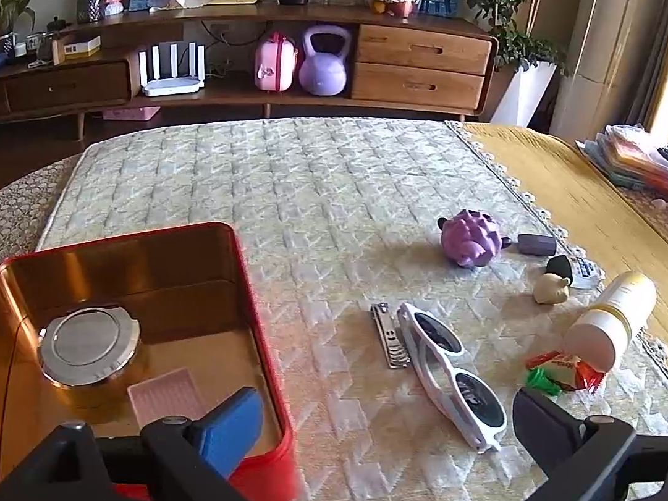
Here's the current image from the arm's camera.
From the camera's view, relative to the lid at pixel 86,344, the red box at pixel 196,313 is on the right.
Horizontal move in the image needed to bring the wooden sideboard at pixel 416,62 to the red box at pixel 196,313: left.
The photo shows the purple spiky toy, relative to the lid, on the right.
